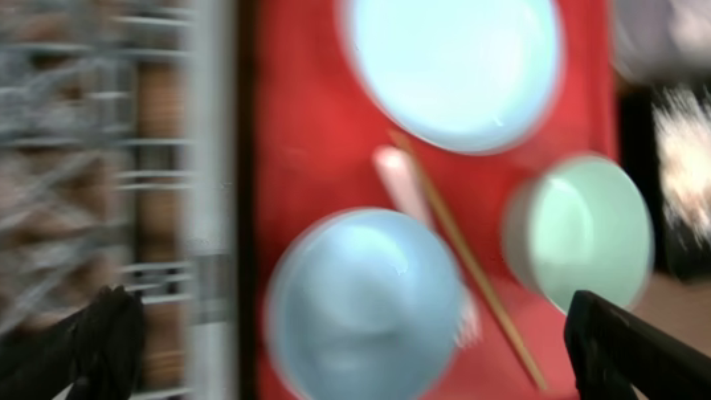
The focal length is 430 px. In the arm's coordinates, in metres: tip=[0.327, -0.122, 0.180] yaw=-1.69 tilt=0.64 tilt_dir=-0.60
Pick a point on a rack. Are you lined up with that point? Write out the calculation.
Rack: at (64, 82)
Where the gripper would land if lowered vertically: (254, 243)
Gap right in the picture ≈ -0.109 m
Gap up in the picture ≈ 0.091 m
Picture right, in the arm's axes = (cos(yaw), sin(yaw)) = (cos(-1.69), sin(-1.69)) = (-0.119, -0.993)
Picture up, in the arm's axes = (-sin(yaw), cos(yaw)) = (0.993, -0.119)
Move = gap right * picture right + gap up * picture up = -0.109 * (-0.119, -0.993) + 0.091 * (0.993, -0.119) = (0.103, 0.097) m
Target = tip + move = (0.327, -0.122) + (0.103, 0.097) = (0.430, -0.025) m
Distance to move = sqrt(0.103^2 + 0.097^2) = 0.141 m
Lined up (within 0.02 m)? 0.141 >= 0.02, so no
